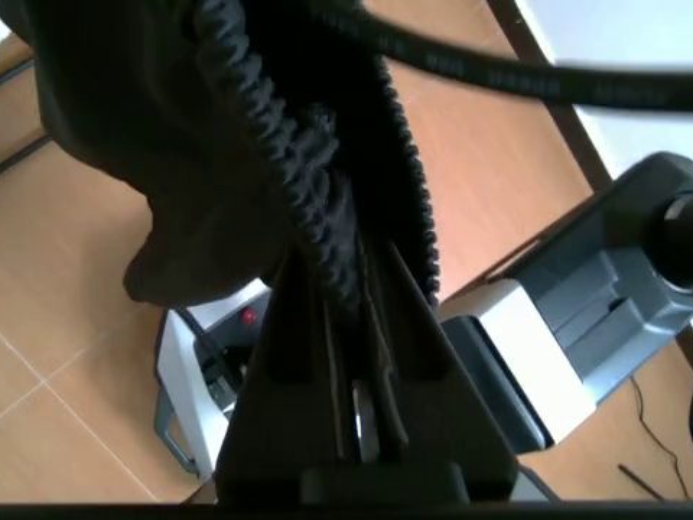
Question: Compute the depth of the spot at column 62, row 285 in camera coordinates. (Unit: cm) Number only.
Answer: 111.1

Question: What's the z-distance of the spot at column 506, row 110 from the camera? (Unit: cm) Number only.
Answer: 154.2

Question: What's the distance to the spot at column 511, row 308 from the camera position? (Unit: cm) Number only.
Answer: 40.3

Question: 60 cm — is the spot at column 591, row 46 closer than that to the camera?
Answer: no

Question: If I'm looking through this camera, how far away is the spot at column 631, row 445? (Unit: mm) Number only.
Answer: 1811

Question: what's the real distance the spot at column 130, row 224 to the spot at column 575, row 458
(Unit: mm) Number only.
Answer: 1664

